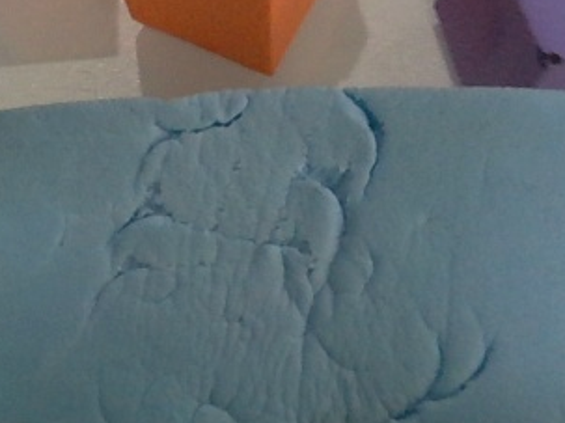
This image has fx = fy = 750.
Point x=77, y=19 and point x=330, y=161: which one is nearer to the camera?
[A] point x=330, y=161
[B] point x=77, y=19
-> A
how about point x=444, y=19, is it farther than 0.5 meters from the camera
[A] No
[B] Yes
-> A
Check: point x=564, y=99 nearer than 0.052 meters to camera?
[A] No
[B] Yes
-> A
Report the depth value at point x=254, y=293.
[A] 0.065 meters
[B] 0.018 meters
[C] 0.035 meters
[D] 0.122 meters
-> A
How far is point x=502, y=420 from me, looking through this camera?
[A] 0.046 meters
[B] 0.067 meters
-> B
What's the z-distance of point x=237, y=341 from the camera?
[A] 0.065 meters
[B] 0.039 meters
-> A
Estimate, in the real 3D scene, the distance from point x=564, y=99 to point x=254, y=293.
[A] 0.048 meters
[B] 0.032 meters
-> B
